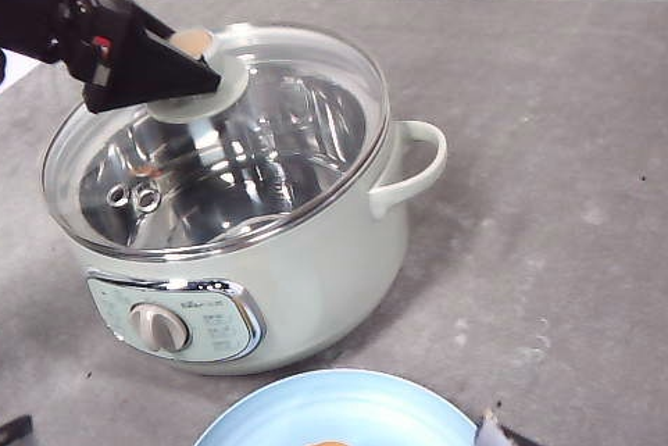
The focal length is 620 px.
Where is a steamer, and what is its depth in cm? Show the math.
Pixel: (303, 300)
Edges: (95, 306), (388, 91)
Size in the image = √((388 − 95)² + (306 − 91)²) = 363 px
Actual size ≈ 23.8 cm
Depth = focal length × actual size ÷ size in the image = 620 × 23.8 ÷ 363 = 40.7 cm
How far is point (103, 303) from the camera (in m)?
0.414
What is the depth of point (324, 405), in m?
0.415
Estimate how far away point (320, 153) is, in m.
0.485
